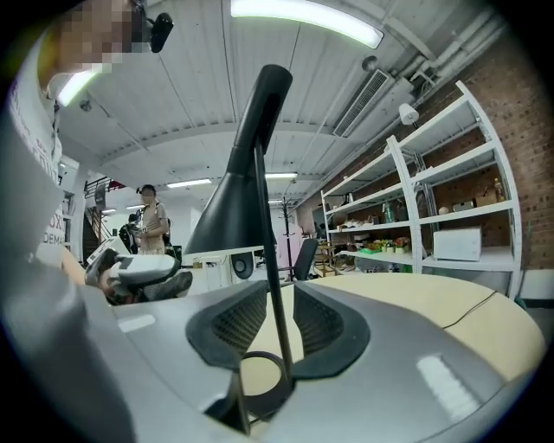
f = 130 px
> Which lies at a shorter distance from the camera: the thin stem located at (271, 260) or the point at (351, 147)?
The thin stem located at (271, 260).
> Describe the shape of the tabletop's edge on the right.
The tabletop has a rounded, curved edge.
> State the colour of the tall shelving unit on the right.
The shelving unit is white.
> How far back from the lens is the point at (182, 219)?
14 feet.
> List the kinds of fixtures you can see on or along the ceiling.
Strip lights, pipes, an air vent
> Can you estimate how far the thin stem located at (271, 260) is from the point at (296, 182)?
14 feet.
